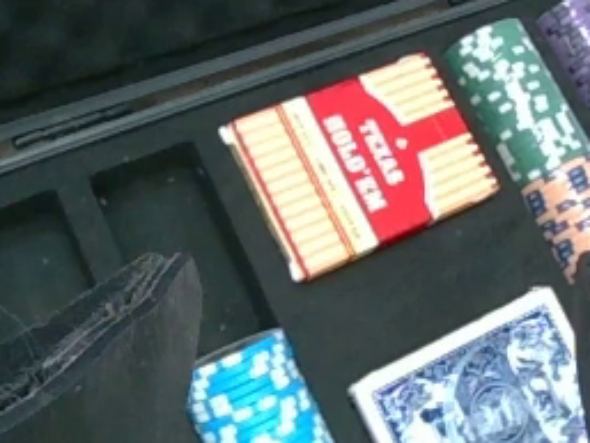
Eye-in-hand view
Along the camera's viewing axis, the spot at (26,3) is 37 cm out.
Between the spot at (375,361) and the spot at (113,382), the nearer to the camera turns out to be the spot at (113,382).
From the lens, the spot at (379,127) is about 39 cm away.
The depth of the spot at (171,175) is 39 cm.
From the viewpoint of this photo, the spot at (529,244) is 39 cm away.
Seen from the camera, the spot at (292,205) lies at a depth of 37 cm.
